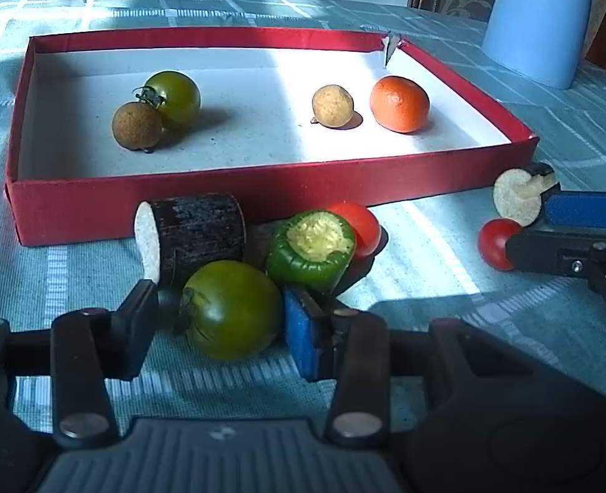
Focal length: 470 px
<question>Check if the green pepper stub near (310, 248) is closer to camera than the blue kettle near (541, 2). Write 1 for yes and 0 for no.</question>
<answer>1</answer>
<question>Which one is deeper in the image, the pale longan near (333, 106) or the red box near (276, 189)?</question>
<answer>The pale longan.</answer>
<question>How far is the spot at pixel (566, 398) from me, looking through this camera? Answer in mm.</question>
<answer>Roughly 68 mm.</answer>
<question>Which is at less depth: the spot at pixel (374, 50) or the brown longan near (136, 125)?</question>
<answer>The brown longan near (136, 125).</answer>
<question>am i right that the mandarin near (399, 103) is further from camera than the spot at pixel (218, 247)
Write 1 for yes and 0 for no.</question>
<answer>1</answer>
